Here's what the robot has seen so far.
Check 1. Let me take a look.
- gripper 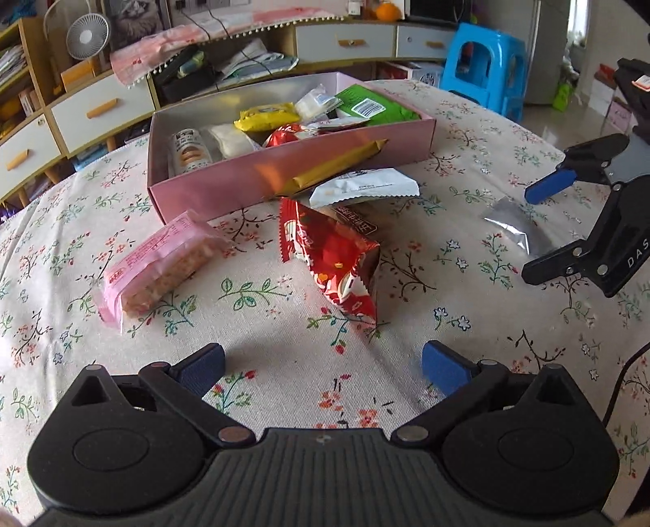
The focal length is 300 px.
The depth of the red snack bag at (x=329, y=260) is 14.3 centimeters.
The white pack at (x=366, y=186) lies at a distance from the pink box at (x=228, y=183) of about 10.0 centimeters.
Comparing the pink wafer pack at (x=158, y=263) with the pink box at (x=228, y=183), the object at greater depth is the pink box.
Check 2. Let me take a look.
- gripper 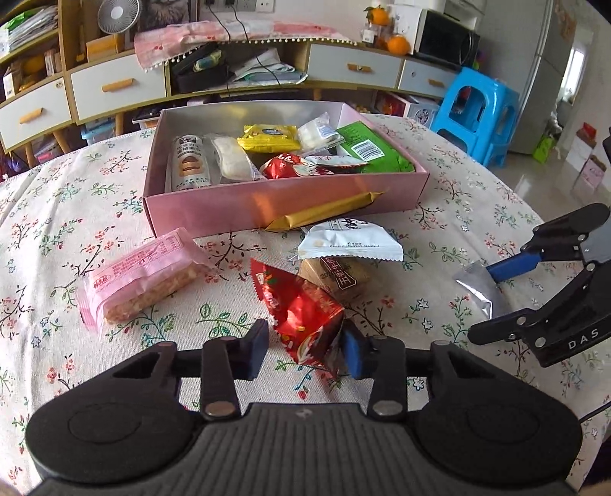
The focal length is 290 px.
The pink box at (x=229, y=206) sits 20.2 centimeters from the camera.
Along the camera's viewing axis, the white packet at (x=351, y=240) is 17.0 centimeters out.
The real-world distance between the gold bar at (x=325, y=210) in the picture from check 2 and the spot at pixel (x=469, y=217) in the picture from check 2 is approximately 19.7 centimeters.
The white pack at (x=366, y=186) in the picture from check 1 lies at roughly 16.8 centimeters from the camera.
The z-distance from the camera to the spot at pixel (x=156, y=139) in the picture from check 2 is 23.2 centimeters.
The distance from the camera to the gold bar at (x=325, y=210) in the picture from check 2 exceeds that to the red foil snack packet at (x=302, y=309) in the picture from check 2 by 6.0 centimeters.
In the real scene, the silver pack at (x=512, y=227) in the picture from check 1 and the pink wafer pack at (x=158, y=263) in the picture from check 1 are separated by 25.4 centimeters, point to point.
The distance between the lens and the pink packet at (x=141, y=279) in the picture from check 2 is 15.0 centimeters.
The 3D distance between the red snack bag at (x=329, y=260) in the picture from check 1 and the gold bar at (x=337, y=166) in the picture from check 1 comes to 9.1 centimeters.
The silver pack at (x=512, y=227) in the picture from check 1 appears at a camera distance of 20.6 centimeters.
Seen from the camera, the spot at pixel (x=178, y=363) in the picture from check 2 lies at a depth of 8.7 centimeters.
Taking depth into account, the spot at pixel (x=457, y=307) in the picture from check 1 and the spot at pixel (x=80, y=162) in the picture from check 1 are 126.3 centimeters apart.
